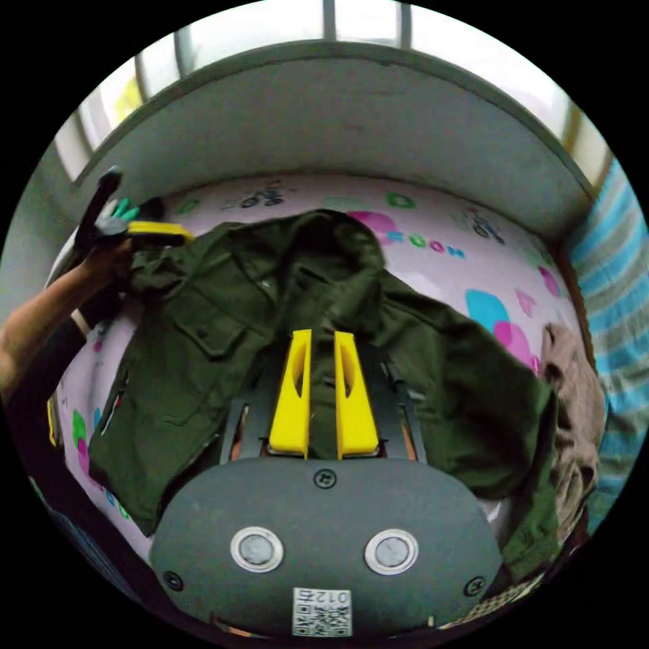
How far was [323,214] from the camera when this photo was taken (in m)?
0.276

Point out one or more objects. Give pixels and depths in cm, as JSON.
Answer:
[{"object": "pink printed sheet", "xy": [432, 230], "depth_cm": 35.2}]

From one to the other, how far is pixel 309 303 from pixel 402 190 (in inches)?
17.97

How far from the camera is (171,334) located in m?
0.243

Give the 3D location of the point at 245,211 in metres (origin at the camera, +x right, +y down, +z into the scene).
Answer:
(-0.201, -0.289, 0.388)

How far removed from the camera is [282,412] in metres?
0.066

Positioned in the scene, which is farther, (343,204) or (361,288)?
(343,204)

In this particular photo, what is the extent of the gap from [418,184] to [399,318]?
494 millimetres

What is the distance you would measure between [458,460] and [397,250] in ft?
1.165

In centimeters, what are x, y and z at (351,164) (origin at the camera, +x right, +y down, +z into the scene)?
(7.2, -46.8, 41.4)

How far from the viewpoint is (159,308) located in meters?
0.257

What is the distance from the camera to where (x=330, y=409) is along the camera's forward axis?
0.704ft

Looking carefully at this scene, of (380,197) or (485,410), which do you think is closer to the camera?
(485,410)

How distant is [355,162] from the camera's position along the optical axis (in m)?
0.406

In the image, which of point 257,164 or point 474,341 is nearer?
point 474,341

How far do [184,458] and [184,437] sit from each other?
2.7 cm

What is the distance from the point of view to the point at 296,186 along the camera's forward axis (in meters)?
0.427

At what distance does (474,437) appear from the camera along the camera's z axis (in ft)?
0.577
